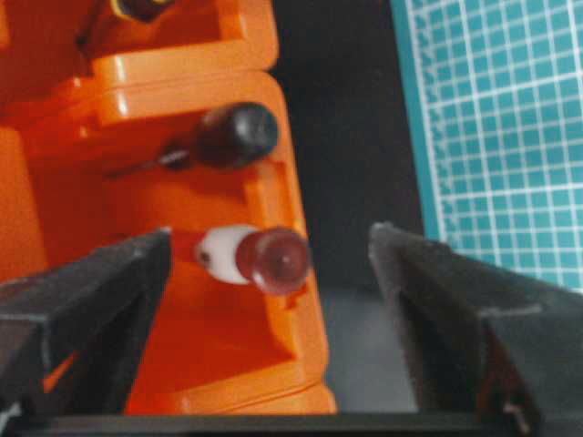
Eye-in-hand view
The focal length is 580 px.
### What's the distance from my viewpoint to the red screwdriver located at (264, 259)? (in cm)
15.5

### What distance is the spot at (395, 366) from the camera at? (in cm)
35.6

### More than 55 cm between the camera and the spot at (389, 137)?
Nope

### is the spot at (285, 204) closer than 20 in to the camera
Yep

